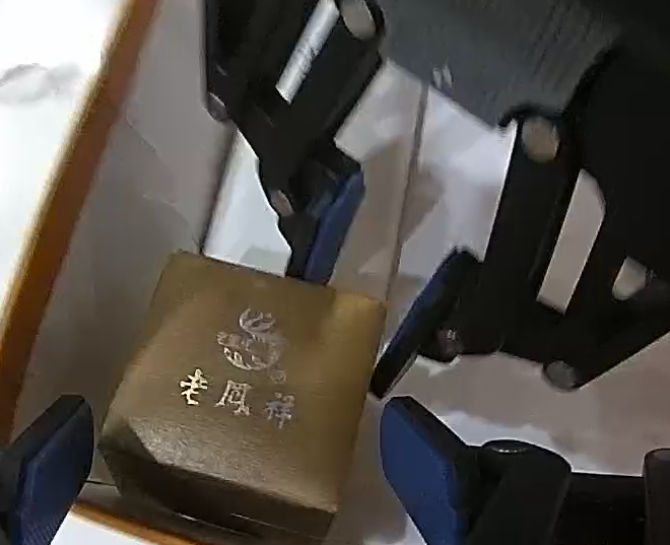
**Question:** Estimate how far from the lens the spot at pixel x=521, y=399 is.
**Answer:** 21.3 centimeters

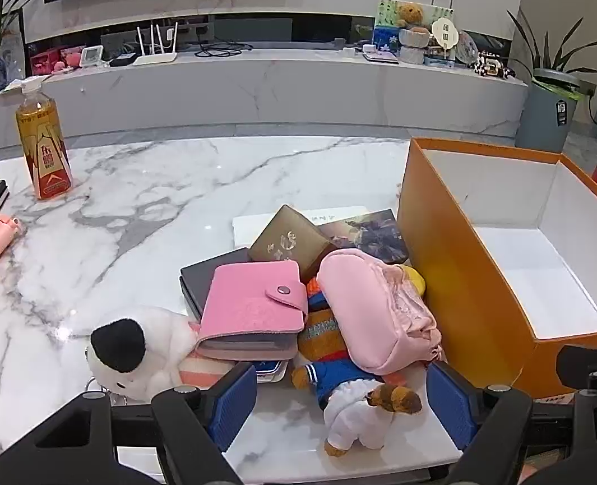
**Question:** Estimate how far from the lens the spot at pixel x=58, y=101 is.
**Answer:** 163.2 centimeters

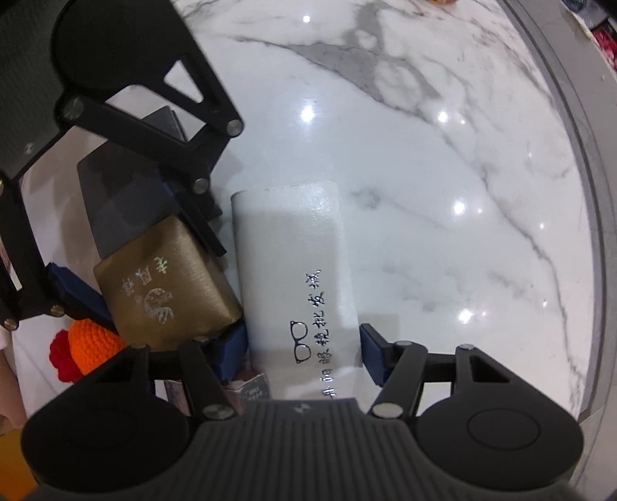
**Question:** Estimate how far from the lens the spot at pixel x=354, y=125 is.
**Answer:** 17.9 centimeters

